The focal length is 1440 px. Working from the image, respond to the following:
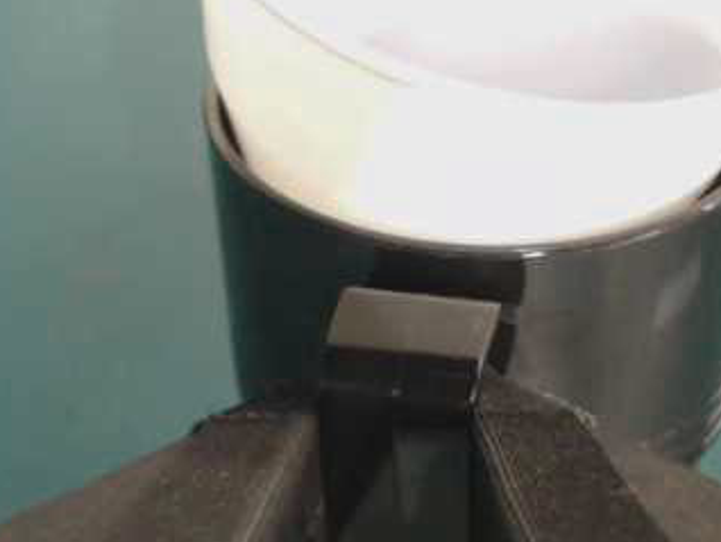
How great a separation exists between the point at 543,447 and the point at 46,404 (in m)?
0.17

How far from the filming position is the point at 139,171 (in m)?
0.31

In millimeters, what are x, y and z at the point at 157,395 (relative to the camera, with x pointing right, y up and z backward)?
(-38, -23, -272)

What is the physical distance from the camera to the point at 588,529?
0.10 m

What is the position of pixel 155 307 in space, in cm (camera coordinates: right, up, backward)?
(-4.0, -0.7, -28.4)

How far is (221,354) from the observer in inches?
10.89

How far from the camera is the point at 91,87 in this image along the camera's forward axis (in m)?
0.32

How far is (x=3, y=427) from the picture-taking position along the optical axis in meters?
0.27

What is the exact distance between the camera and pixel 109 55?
1.072ft

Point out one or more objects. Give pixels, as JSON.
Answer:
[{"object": "cup holder", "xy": [631, 320]}]

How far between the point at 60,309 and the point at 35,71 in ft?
0.22

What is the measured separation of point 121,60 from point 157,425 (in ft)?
0.32

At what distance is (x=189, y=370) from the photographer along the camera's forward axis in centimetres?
27.5

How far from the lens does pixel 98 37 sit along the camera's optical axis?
0.33 meters
